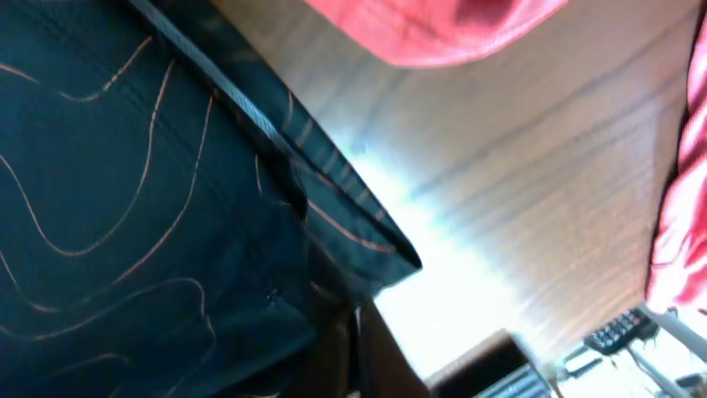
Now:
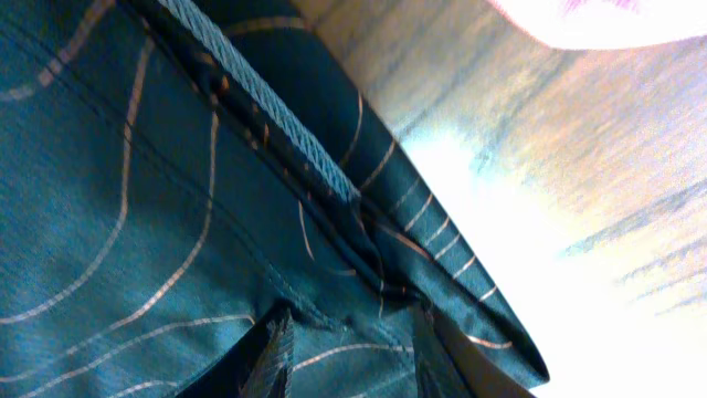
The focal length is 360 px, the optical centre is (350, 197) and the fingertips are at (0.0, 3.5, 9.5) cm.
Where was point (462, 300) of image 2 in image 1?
[363, 220]
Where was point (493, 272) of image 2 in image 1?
[380, 201]
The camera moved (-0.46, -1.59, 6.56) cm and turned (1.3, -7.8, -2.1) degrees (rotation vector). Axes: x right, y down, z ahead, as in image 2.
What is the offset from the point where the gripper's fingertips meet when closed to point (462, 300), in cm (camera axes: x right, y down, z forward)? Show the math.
In image 1: (363, 220)
Lens distortion: small
Without the rotation = (363, 220) rotated by (-1.3, 7.8, 2.1) degrees = (412, 230)
Parallax in y = 230 - 300 = -70 px
Pixels from centre = 230 - 197 = 33 px
Depth = (focal length * move down - pixels from centre * move ahead) / parallax = (360 * (-1.59) - 33 * 6.56) / (-70) = (-572.4 - 216.48) / (-70) = -788.88 / (-70) = 11.3 cm
Right of the camera = (x - centre x) * depth / focal length = (462 - 350) * 11.3 / 360 = 3.5 cm
Down from the camera = (y - centre y) * depth / focal length = (300 - 197) * 11.3 / 360 = 3.2 cm
Offset = (right, down, depth) - fingertips = (3.5, 3.2, 11.3) - (0.0, 3.5, 9.5) = (3.5, -0.3, 1.8) cm
Would the fingertips close on that exact spot? no
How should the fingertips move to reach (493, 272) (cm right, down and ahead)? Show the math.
In image 1: (380, 201)
Lens distortion: small
Without the rotation = (380, 201) rotated by (-1.3, 7.8, 2.1) degrees = (430, 211)
Parallax in x = 430 - 493 = -63 px
Pixels from centre = 430 - 350 = 80 px
Depth = (focal length * move right - pixels from centre * move ahead) / parallax = (360 * (-0.46) - 80 * 6.56) / (-63) = (-165.6 - 524.8) / (-63) = -690.4 / (-63) = 11.0 cm
Right of the camera = (x - centre x) * depth / focal length = (493 - 350) * 11.0 / 360 = 4.4 cm
Down from the camera = (y - centre y) * depth / focal length = (272 - 197) * 11.0 / 360 = 2.3 cm
Offset = (right, down, depth) - fingertips = (4.4, 2.3, 11.0) - (0.0, 3.5, 9.5) = (4.4, -1.2, 1.5) cm
Would the fingertips close on that exact spot? no
